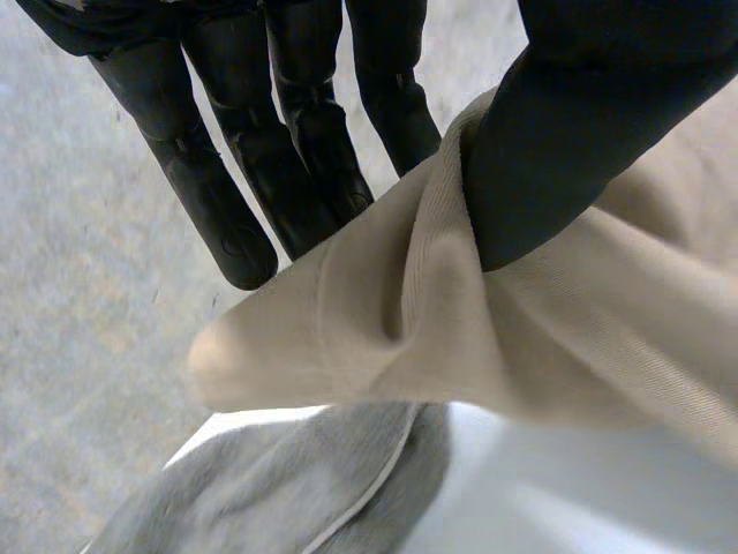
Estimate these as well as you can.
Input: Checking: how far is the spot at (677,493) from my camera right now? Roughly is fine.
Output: 18 cm
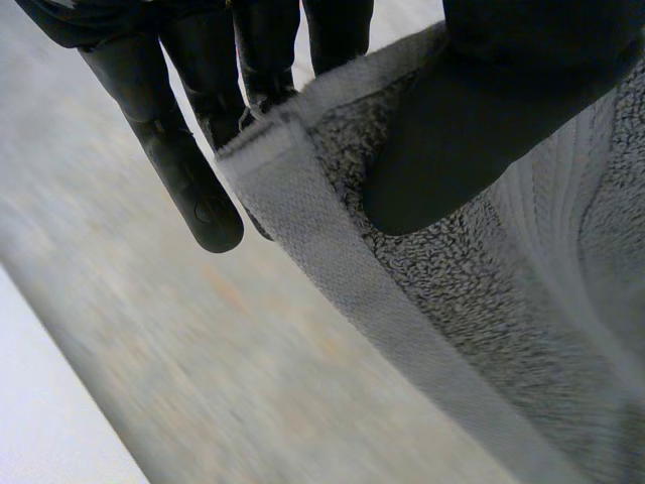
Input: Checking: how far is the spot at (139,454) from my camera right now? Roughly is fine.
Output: 48 cm
